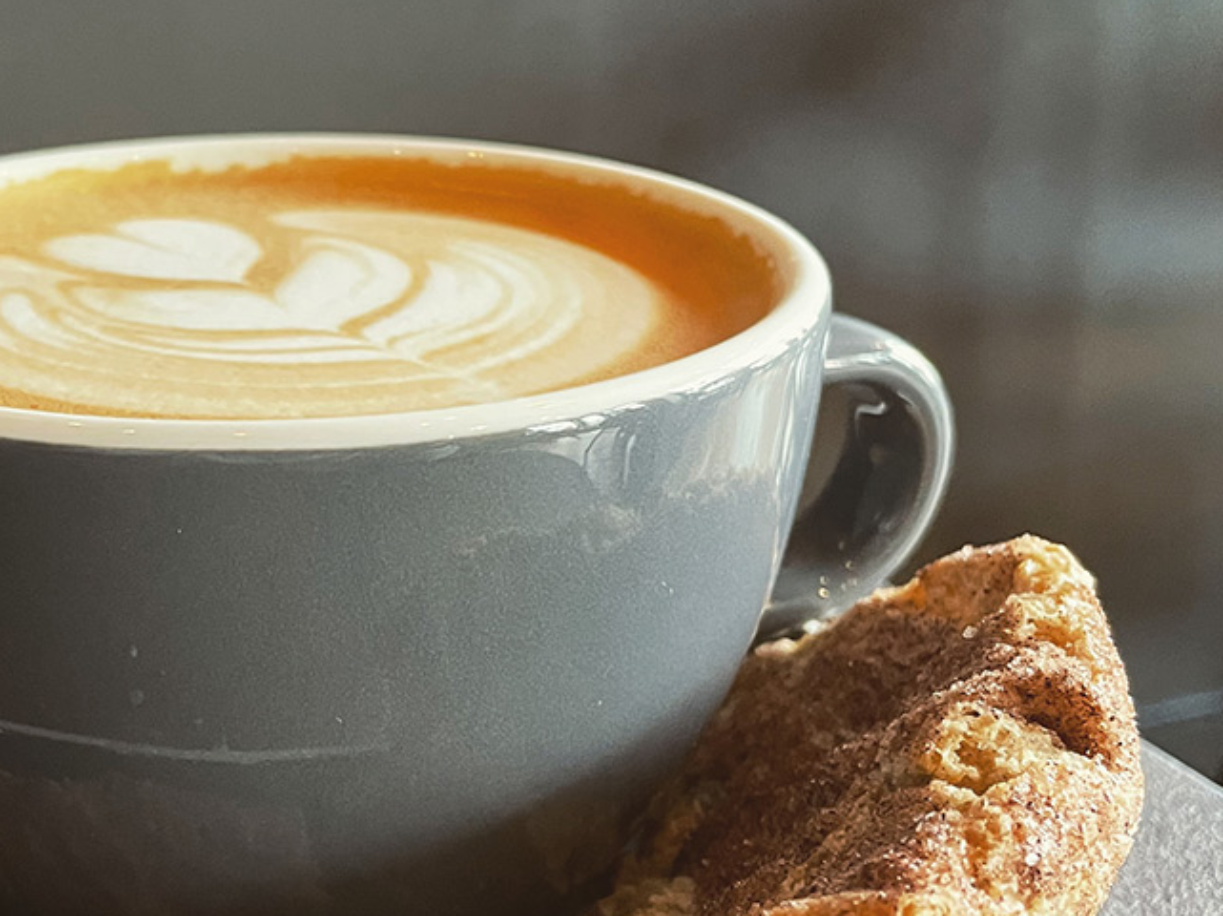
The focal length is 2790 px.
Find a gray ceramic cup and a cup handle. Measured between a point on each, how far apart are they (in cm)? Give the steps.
Gray ceramic cup: at (310, 623), depth ≈ 25.5 cm
Cup handle: at (869, 478), depth ≈ 32.6 cm
Difference across the image ≈ 6.8 cm
Depth difference = 32.6 - 25.5 = 7.1 cm
Straight-line distance = √(difference across the image² + depth difference²) = √(6.8² + 7.1²) = 9.8 cm
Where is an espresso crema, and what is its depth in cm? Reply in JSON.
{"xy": [275, 292], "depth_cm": 31.8}
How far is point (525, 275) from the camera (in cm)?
32.1
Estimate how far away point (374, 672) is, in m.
0.258
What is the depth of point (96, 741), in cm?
26.5
